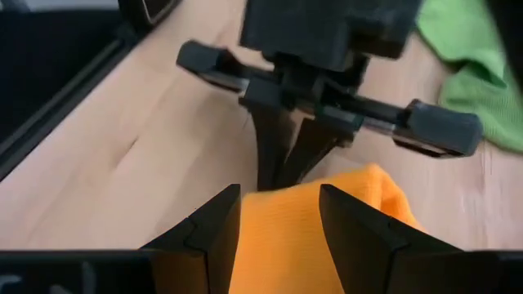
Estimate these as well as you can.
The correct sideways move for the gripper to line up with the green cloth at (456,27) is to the right.
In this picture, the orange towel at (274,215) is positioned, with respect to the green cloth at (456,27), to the left.
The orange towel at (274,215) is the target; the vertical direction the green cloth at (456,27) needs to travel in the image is down.
